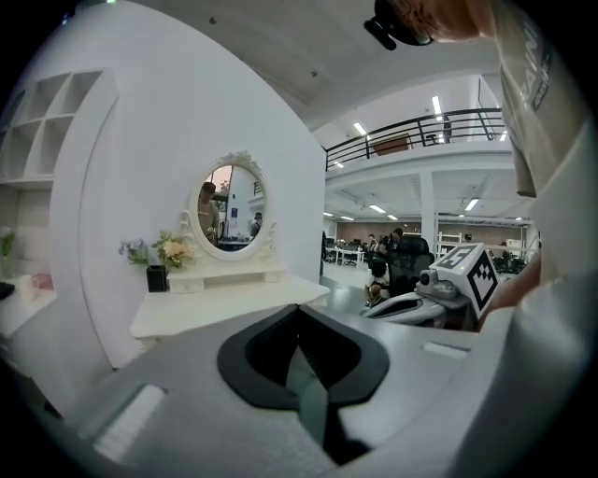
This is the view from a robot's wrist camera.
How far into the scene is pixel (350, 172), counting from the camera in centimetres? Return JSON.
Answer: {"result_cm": 334.1}
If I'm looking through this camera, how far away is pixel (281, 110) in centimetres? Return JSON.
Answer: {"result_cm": 106.7}
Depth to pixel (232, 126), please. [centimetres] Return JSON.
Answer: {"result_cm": 80.1}
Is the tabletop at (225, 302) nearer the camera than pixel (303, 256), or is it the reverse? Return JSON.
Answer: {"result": "tabletop at (225, 302)"}
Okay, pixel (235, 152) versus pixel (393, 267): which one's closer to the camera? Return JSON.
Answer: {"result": "pixel (235, 152)"}
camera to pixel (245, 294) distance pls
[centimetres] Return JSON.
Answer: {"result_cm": 71.8}
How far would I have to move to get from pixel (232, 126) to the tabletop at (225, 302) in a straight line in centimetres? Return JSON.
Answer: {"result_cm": 113.2}
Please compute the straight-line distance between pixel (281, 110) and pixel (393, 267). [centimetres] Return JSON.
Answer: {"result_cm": 201.0}
